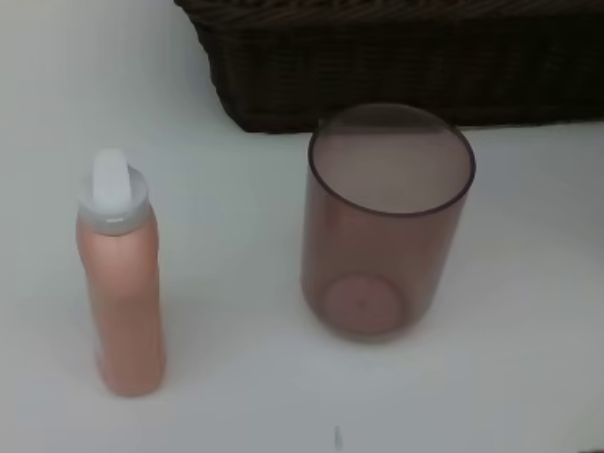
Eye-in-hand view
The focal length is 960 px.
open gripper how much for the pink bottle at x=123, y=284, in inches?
1.2 in.
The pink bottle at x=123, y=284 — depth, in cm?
38.2 cm.
